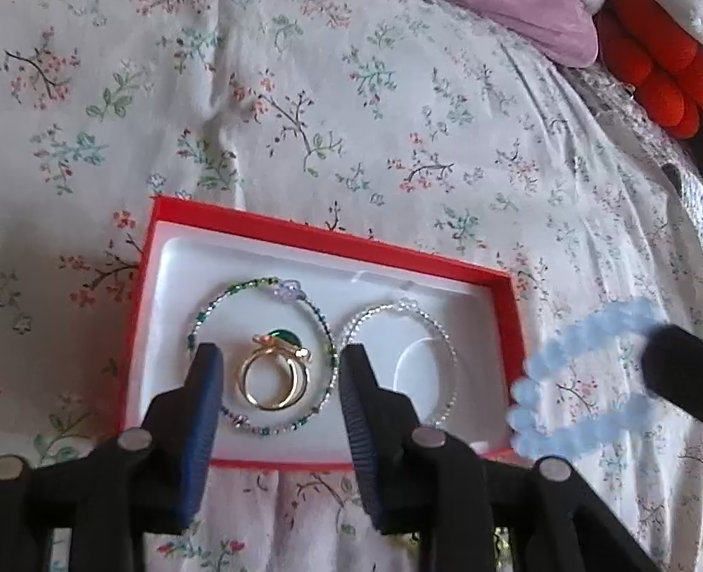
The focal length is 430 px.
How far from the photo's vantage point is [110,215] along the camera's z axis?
0.18 metres

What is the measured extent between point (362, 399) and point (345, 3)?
1.081ft

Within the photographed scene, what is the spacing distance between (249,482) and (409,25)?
14.55 inches

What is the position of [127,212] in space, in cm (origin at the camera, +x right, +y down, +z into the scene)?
(-10.7, -3.5, 18.7)

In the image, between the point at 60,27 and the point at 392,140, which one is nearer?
the point at 60,27

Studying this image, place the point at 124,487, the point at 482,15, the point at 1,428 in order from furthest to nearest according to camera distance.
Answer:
1. the point at 482,15
2. the point at 1,428
3. the point at 124,487

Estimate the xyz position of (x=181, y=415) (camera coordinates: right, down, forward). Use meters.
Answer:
(-0.034, 0.028, 0.083)

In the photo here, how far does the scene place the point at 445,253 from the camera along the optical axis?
0.28 m

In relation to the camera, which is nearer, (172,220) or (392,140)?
(172,220)

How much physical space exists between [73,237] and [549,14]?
2.295 ft

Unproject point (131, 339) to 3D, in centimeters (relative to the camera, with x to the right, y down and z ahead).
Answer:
(-6.9, 1.8, 12.4)

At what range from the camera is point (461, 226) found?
296mm

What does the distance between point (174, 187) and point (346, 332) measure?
11.5 cm

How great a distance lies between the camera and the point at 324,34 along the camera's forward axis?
0.28 metres

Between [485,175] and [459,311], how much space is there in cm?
16.7

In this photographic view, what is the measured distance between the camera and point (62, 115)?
19.7cm

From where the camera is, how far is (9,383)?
133 millimetres

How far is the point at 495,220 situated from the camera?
316 mm

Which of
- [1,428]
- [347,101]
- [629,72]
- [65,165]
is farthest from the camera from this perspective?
[629,72]

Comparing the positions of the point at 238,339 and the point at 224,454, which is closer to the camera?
the point at 224,454

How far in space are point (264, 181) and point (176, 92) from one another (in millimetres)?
78

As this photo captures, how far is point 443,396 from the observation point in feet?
0.65

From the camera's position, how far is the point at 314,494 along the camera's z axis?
181 millimetres
